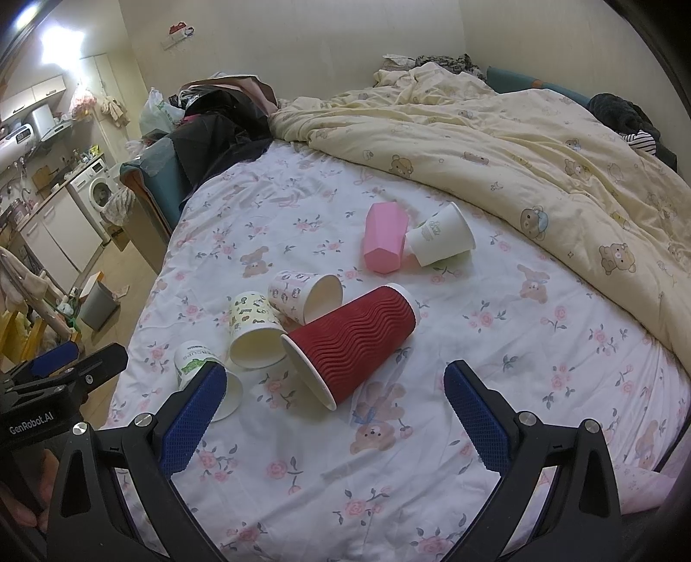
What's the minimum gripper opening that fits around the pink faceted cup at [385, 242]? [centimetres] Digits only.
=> 5.9
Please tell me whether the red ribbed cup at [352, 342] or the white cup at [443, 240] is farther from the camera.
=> white cup
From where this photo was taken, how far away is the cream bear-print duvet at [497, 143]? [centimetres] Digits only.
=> 44.9
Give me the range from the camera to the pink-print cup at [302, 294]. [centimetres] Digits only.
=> 28.3
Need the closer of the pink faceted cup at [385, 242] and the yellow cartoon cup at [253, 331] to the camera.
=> yellow cartoon cup
